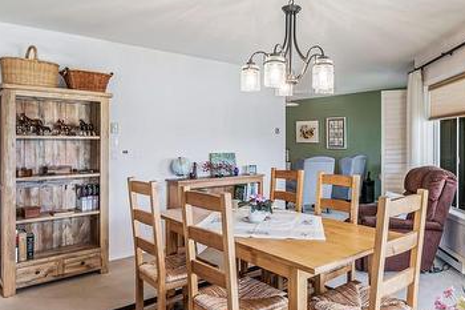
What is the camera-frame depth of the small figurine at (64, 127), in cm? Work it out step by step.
Edge pixels: (52, 127), (73, 127)
Actual span across the view ≈ 20.8 cm
Span in pixels = 73 - 52 = 21 px
Focal length ≈ 380 px
Distance from the camera = focal length × actual span / span in pixels = 380 × 20.8 / 21 = 376.4 cm
